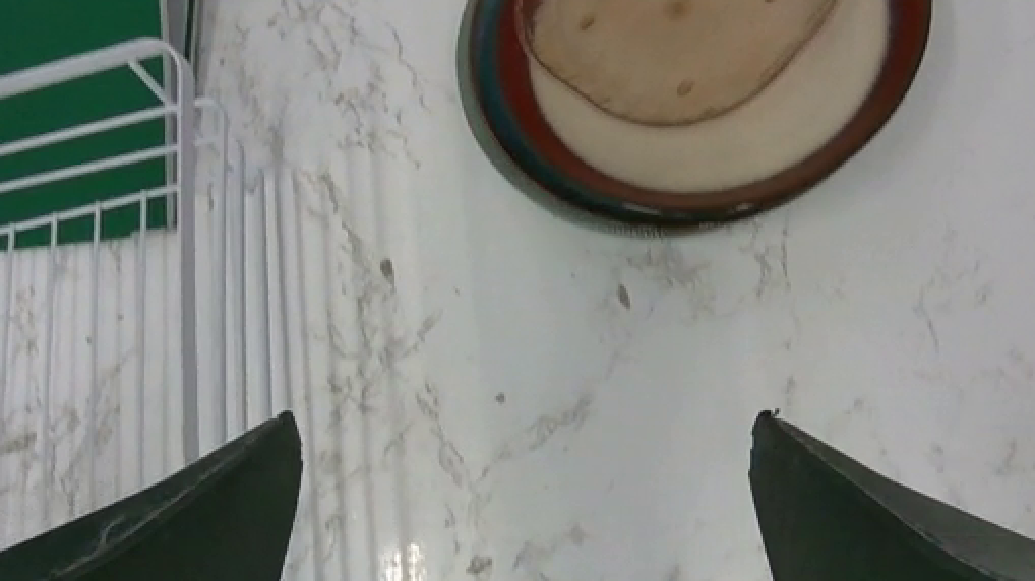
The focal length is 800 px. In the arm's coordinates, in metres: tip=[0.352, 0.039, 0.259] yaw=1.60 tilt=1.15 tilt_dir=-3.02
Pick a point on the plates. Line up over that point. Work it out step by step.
Plates: at (700, 33)
Spot straight below the gripper: (630, 506)
Offset right in the image ≈ 0.047 m
Offset up in the image ≈ 0.222 m
Image right, in the arm's axes = (cos(yaw), sin(yaw)) = (cos(1.60), sin(1.60)) = (-0.029, 1.000)
Image up, in the arm's axes = (-sin(yaw), cos(yaw)) = (-1.000, -0.029)
Move = offset right * image right + offset up * image up = 0.047 * (-0.029, 1.000) + 0.222 * (-1.000, -0.029) = (-0.223, 0.041) m
New position = tip + move = (0.352, 0.039) + (-0.223, 0.041) = (0.129, 0.080) m
Length of the move = sqrt((-0.223)^2 + 0.041^2) = 0.227 m
Lined up before the move (within 0.02 m)? 0.227 >= 0.02, so no
